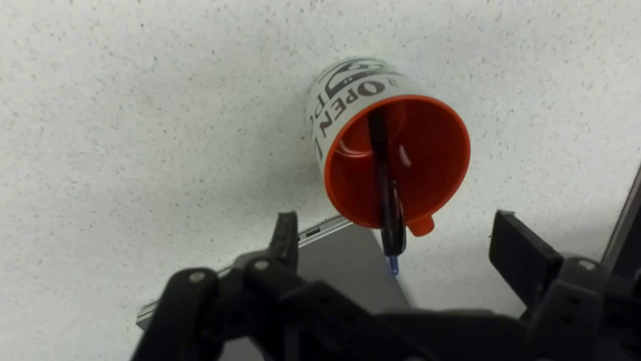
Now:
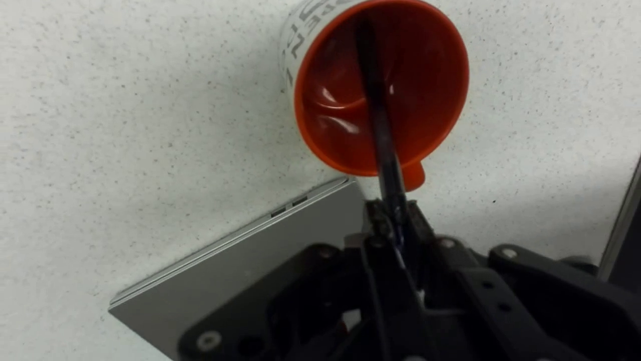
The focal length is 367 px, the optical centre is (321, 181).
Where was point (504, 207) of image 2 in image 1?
hidden
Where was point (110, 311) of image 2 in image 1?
[137, 323]
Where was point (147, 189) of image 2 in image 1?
[178, 217]
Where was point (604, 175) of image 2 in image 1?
[591, 216]
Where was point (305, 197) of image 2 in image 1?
[318, 229]
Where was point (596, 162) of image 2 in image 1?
[584, 204]
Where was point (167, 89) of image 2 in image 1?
[202, 134]
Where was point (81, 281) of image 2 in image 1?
[113, 295]
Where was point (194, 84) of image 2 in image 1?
[226, 131]
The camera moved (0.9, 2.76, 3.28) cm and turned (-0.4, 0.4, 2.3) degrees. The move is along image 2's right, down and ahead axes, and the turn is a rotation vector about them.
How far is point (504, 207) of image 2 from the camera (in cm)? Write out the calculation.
In image 1: hidden, so can't triangulate
Estimated depth ~ 34.7 cm
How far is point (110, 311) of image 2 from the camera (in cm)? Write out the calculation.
In image 1: (137, 323)
Lens distortion: small
Without the rotation = (137, 323) rotated by (0.4, -0.4, -2.3) degrees = (140, 328)
Shift in x = 140 - 110 = 30 px
Pixels from centre = 140 - 321 = -181 px
Depth = (focal length * move right - pixels from centre * move ahead) / shift = (367 * 0.9 - (-181) * 3.28) / 30 = (330.3 - (-593.68)) / 30 = 923.98 / 30 = 30.8 cm
